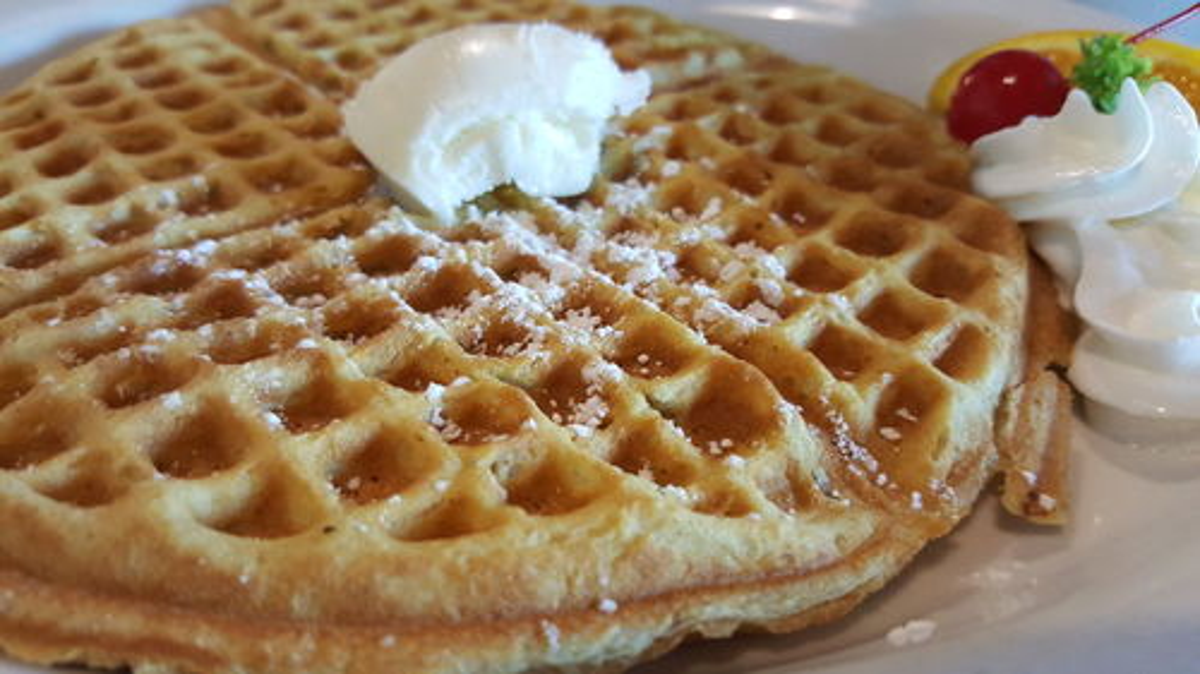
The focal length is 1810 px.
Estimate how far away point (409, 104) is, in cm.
29.6
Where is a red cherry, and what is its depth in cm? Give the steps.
Position in the image: (1004, 94)
Edges: (946, 118), (1059, 73)
Span in the image = sqrt((1059 - 946)**2 + (118 - 73)**2) = 122 px
True span ~ 2.1 cm
Depth = focal length * true span / span in the image = 1810 * 2.1 / 122 = 31.2 cm
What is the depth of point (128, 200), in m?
0.29
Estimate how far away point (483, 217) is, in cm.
29.4
